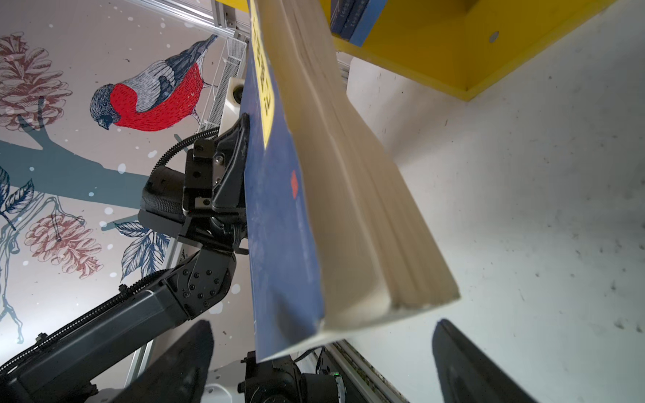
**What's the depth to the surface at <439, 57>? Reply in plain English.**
Looks like 24.4 centimeters.

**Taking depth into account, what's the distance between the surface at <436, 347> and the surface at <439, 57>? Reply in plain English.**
Best guess: 25.3 centimeters.

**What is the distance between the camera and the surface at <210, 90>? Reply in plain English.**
I'd estimate 71.6 centimeters.

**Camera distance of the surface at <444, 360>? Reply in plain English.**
Maybe 8.7 centimeters.

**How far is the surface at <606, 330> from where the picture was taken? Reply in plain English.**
Estimated at 13.4 centimeters.

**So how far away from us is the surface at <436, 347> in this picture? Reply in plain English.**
9.3 centimeters, roughly.

